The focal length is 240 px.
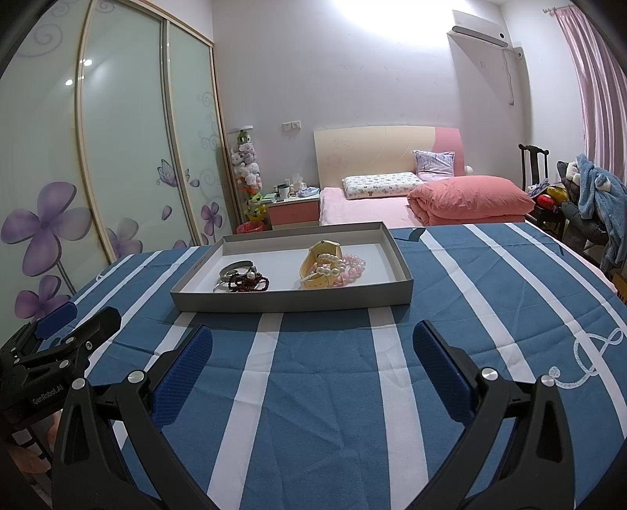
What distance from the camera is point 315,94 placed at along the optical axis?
191.0cm

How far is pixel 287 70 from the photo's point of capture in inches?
71.12

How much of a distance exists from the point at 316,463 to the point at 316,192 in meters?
2.10

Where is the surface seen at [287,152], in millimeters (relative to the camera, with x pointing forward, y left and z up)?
(2173, 245, 976)

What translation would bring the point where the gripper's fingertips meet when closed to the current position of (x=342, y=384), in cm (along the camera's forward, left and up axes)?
(6.4, -2.5, -7.9)

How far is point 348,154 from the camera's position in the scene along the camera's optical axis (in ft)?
6.85

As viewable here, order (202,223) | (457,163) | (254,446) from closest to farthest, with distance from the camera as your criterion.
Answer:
(254,446) → (202,223) → (457,163)

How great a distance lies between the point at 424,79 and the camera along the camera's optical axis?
1.73 metres

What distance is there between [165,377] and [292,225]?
2.09 metres

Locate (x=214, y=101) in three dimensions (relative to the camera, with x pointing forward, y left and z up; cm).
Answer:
(189.1, 96.4, 150.1)

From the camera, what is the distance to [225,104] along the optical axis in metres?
1.97

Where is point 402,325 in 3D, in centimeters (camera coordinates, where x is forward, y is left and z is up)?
(24.8, -9.9, -7.8)

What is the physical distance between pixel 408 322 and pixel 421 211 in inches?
51.16

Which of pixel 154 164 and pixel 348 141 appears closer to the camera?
pixel 154 164

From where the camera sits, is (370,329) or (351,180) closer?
(370,329)

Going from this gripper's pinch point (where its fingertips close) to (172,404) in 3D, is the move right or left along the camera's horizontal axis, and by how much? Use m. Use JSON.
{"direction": "left", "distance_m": 0.049}

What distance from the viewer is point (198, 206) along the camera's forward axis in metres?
1.68

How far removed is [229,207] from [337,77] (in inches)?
65.30

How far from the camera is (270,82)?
1.87 metres

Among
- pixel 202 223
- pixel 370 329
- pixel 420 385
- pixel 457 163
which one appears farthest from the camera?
pixel 457 163

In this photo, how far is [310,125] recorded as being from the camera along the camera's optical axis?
6.728 feet

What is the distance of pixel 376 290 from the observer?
268 mm

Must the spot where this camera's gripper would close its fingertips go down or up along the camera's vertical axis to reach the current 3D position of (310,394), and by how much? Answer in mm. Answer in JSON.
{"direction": "down", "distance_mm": 86}

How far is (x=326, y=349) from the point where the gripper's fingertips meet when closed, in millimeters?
122

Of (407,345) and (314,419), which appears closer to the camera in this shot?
(314,419)

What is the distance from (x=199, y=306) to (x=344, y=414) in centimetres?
23.7

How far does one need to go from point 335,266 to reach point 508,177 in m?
2.96
